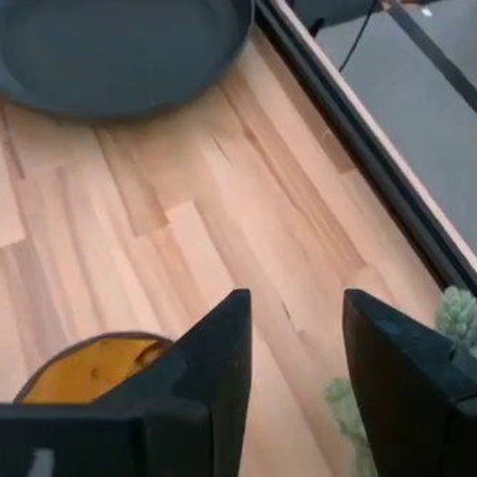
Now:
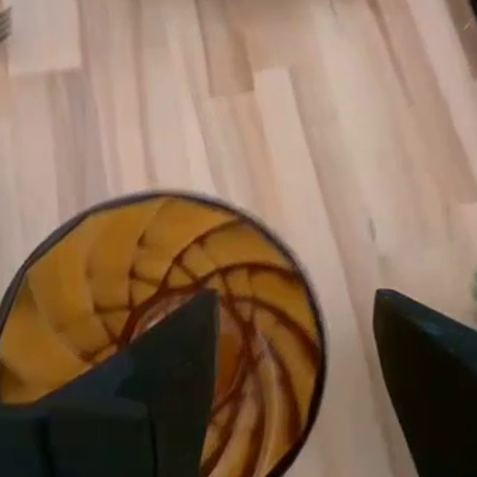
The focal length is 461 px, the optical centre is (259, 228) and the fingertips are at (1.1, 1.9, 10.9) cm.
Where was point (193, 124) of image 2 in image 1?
[125, 262]
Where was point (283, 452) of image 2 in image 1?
out of view
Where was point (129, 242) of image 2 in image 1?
[86, 375]
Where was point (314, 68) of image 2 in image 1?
[214, 196]
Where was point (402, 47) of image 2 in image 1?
[279, 162]
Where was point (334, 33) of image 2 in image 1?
[223, 165]
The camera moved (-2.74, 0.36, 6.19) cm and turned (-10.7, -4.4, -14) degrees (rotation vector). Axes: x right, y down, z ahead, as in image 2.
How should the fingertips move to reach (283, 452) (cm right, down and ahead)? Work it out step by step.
In image 1: out of view, so can't triangulate
Depth by eye: about 12.4 cm
Right of the camera = (x - centre x) * depth / focal length = (283 - 259) * 12.4 / 461 = 0.6 cm
Down from the camera = (y - centre y) * depth / focal length = (452 - 228) * 12.4 / 461 = 6.0 cm
From the fingertips = (right, down, depth) - fingertips = (0.6, 6.0, 12.4) - (1.1, 1.9, 10.9) = (-0.5, 4.1, 1.5) cm
If I closed now, would that point be between the fingertips? no
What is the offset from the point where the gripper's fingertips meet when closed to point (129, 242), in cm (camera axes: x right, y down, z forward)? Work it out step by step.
In image 1: (86, 375)
Lens distortion: small, but there's too little parallax to triangulate reliably
Depth by eye: about 13.4 cm
Right of the camera = (x - centre x) * depth / focal length = (129 - 259) * 13.4 / 461 = -3.8 cm
Down from the camera = (y - centre y) * depth / focal length = (242 - 228) * 13.4 / 461 = 0.4 cm
From the fingertips = (right, down, depth) - fingertips = (-3.8, 0.4, 13.4) - (1.1, 1.9, 10.9) = (-4.9, -1.5, 2.5) cm
If I closed now, would that point be between the fingertips? no
